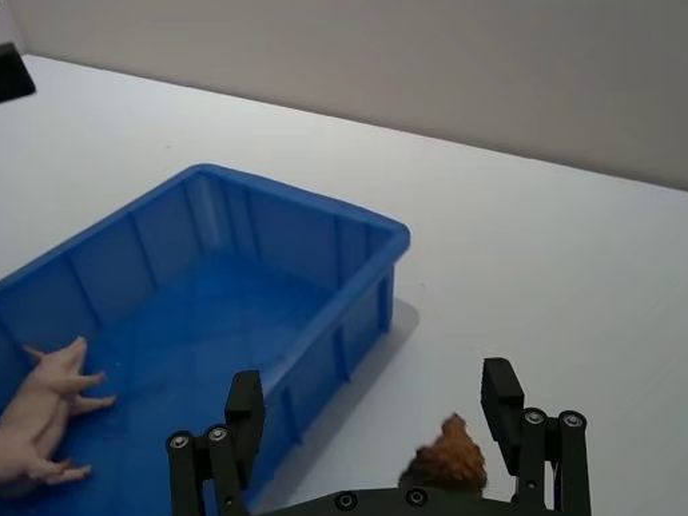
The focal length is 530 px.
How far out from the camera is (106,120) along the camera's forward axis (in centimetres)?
63.8

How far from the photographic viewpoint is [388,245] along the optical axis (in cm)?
30.2

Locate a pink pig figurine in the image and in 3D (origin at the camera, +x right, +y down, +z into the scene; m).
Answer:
(32, 411), at (-0.158, 0.078, 0.271)

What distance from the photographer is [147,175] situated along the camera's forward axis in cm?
53.0

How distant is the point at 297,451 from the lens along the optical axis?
0.928 ft

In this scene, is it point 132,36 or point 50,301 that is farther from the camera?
point 132,36

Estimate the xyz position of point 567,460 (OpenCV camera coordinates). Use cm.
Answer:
(6.0, 5.5, 14.1)

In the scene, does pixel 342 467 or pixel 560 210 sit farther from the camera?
pixel 560 210

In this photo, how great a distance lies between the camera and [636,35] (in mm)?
420

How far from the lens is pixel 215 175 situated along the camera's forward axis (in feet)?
1.24

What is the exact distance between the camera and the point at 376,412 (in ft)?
0.99

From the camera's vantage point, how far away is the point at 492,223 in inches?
17.22

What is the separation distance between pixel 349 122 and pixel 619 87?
28.1 centimetres

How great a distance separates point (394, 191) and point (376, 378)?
21.5cm

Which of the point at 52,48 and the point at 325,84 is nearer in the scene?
the point at 325,84

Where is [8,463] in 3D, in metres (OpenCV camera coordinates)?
(-0.155, 0.095, 0.247)

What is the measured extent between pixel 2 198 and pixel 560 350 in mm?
515

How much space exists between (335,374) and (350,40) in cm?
39.5

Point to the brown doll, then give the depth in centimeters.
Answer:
(448, 459), 20.1 centimeters
